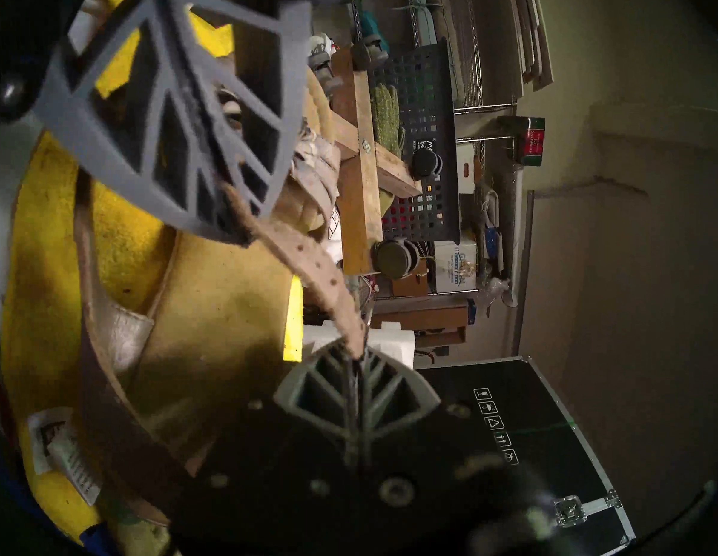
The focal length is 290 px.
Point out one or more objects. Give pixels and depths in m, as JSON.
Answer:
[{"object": "strap", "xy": [307, 268], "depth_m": 0.072}]

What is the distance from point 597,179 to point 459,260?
1468 mm

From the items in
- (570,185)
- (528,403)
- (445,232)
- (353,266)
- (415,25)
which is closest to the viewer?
(353,266)

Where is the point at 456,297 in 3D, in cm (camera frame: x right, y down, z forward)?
(91.7, 18.1, 271.2)

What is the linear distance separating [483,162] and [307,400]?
2195 mm

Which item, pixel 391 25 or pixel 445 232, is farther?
pixel 391 25

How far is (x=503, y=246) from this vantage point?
2.248m

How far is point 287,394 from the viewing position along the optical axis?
0.080m

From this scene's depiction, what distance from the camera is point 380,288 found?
243.7 centimetres

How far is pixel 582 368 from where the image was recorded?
107.10 inches

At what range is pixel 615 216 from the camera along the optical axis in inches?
84.36

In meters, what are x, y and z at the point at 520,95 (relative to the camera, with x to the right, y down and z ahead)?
(1.055, -1.181, 1.682)

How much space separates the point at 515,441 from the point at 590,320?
2294 millimetres

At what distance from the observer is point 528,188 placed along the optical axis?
2268 mm

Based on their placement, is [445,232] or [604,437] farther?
[604,437]

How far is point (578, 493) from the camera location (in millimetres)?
762

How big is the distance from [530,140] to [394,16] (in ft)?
4.212

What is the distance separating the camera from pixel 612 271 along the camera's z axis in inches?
89.81
